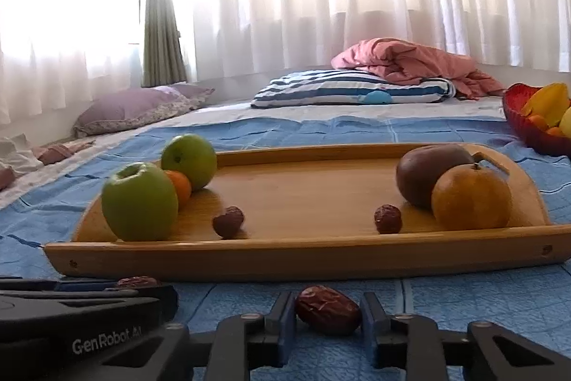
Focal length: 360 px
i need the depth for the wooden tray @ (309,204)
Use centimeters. 29.7cm
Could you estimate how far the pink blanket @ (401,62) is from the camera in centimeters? 111.2cm
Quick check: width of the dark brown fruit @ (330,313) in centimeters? 1.9cm
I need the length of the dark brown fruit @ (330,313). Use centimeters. 2.7cm
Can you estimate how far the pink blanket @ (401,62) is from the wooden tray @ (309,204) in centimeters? 99.4cm
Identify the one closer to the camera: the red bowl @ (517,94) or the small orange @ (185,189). The small orange
